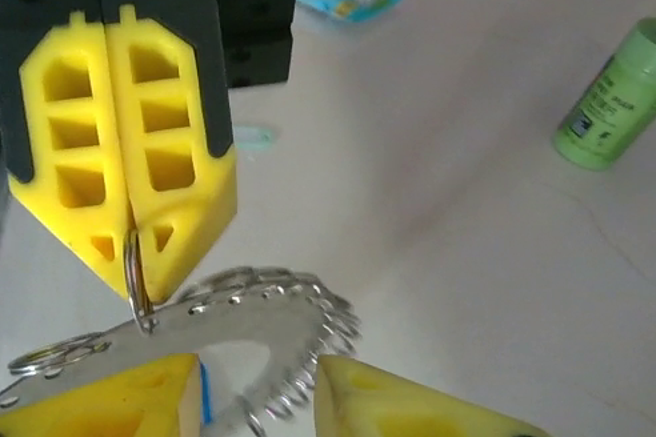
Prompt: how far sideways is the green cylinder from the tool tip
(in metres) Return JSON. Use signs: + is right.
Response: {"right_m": 0.260}

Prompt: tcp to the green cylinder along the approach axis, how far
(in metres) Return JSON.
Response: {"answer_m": 0.285}

